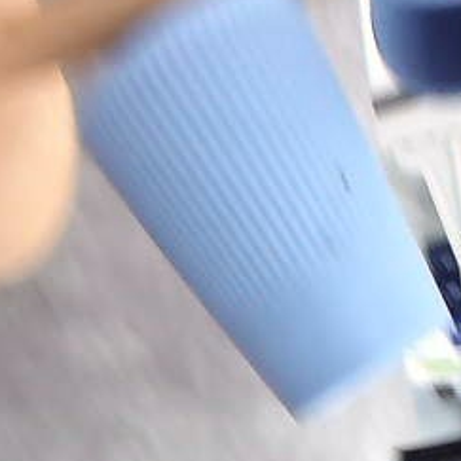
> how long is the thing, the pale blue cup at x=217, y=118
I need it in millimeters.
115 mm
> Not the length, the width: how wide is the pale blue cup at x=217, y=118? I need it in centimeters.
6.7 cm
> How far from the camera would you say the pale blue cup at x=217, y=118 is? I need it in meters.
0.226 m
